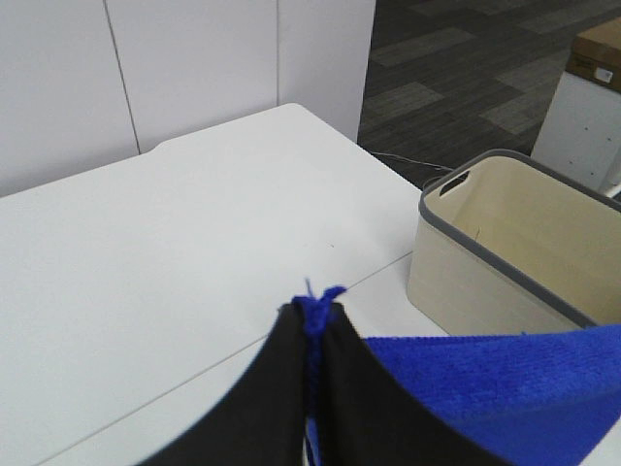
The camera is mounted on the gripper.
Of point (253, 426) and point (495, 62), the one with the larger depth is point (495, 62).
Of point (241, 364) and point (442, 427), the one with the larger depth is point (241, 364).
Of point (502, 128) and point (183, 219), the one with the larger depth is point (502, 128).
Relative to the camera, point (266, 331) sits at a depth of 0.764 metres.
The estimated distance from point (183, 219) to point (266, 331) is 0.308 metres.
Between point (442, 427) and point (253, 426), the distance is 0.027 metres.
